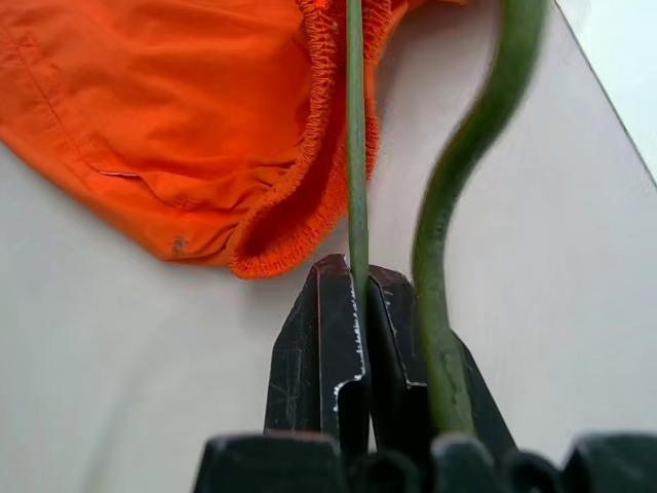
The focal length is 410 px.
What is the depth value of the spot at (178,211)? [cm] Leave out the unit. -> 18.4
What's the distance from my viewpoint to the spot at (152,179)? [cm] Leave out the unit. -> 18.6
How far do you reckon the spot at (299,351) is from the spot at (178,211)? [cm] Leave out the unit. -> 13.9
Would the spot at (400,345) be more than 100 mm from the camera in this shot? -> no
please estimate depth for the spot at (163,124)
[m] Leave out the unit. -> 0.195
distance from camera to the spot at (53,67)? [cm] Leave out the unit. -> 19.9
